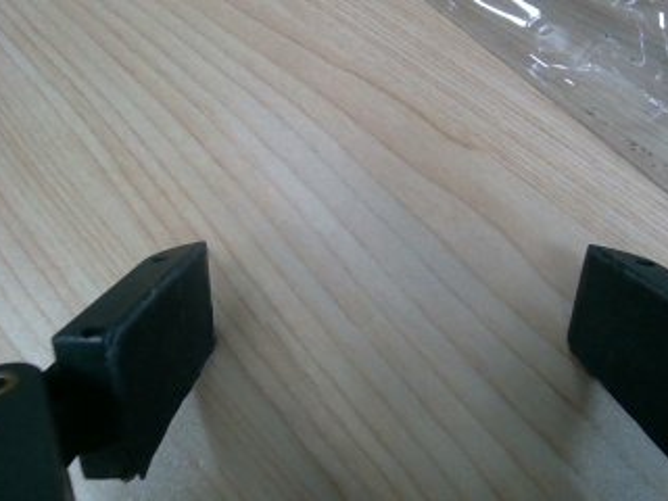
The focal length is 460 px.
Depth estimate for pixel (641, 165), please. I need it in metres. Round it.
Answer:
0.12 metres.
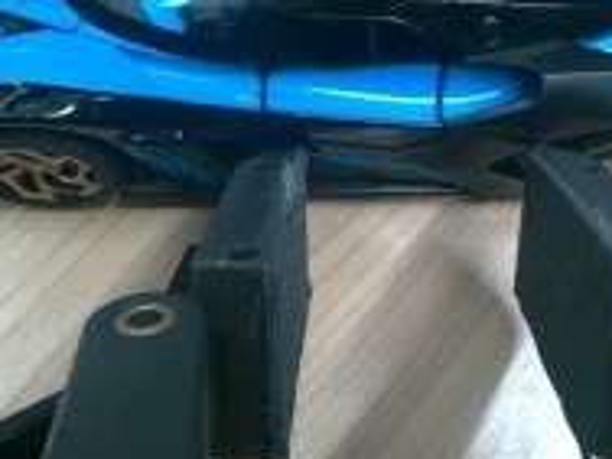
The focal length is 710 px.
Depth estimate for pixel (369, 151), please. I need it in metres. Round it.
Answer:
0.09 metres.
